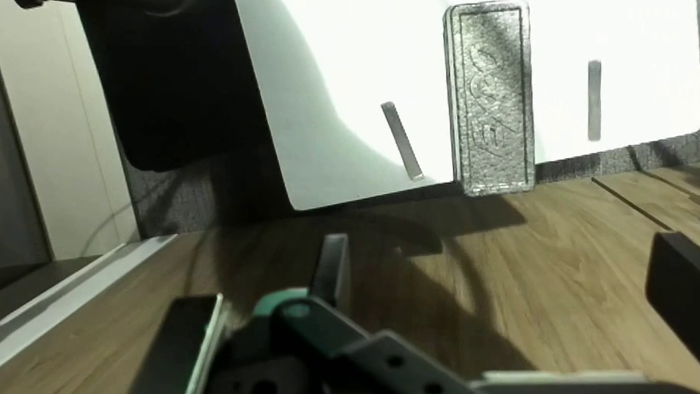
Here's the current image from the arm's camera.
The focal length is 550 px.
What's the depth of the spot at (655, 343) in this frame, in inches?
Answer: That's 20.0 inches.
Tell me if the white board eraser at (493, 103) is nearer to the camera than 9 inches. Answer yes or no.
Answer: no
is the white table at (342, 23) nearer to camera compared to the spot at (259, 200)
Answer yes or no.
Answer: yes
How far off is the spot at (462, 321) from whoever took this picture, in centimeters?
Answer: 63.0 centimeters from the camera.
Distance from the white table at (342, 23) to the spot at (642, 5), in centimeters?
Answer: I'd say 20.0 centimeters.
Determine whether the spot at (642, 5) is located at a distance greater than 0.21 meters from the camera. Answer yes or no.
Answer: yes
